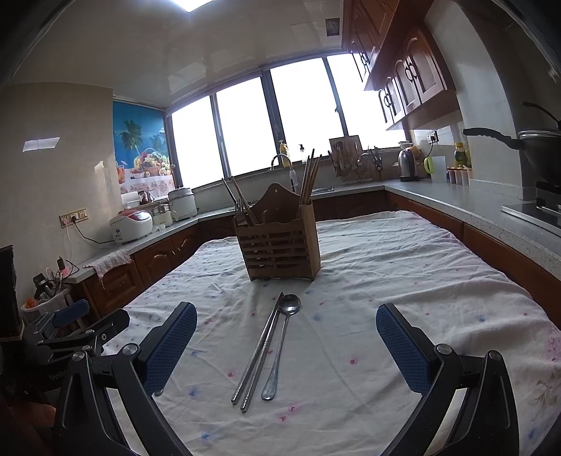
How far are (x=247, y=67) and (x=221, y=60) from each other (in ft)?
1.242

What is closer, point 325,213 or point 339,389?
point 339,389

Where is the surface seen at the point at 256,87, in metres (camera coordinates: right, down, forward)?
(-0.314, -1.670, 1.919)

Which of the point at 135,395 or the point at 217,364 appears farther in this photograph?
the point at 217,364

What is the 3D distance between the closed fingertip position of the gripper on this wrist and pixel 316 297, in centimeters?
22.2

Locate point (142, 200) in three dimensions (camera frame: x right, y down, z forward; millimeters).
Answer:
(-1333, -374, 1688)

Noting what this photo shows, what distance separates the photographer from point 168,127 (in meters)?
2.157

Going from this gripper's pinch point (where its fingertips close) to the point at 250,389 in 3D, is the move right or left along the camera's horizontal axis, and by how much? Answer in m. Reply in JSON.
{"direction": "left", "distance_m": 0.036}

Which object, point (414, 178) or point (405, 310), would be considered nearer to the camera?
point (405, 310)

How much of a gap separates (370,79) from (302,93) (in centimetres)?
78.0

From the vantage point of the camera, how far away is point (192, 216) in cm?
195.5

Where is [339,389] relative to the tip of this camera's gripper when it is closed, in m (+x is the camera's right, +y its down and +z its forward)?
(0.051, 0.103, 0.034)

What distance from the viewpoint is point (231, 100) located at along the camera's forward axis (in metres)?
2.016

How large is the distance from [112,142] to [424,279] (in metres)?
2.211

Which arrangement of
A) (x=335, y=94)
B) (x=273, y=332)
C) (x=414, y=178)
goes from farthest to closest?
1. (x=335, y=94)
2. (x=414, y=178)
3. (x=273, y=332)

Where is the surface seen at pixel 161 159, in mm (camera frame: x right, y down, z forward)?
(-1441, -949, 2088)

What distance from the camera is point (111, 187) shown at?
1.333 m

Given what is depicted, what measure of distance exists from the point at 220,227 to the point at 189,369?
1486mm

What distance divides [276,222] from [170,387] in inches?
12.40

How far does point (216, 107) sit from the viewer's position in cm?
204.7

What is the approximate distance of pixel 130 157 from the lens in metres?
1.644

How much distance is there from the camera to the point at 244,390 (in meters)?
0.182

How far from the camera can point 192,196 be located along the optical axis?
196.0 centimetres

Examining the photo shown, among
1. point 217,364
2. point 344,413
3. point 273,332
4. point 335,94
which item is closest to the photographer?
point 344,413

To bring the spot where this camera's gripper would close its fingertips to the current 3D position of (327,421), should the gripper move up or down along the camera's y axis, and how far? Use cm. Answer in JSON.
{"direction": "down", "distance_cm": 11.5}

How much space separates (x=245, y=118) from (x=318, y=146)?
862 millimetres

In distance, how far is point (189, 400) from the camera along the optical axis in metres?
0.168
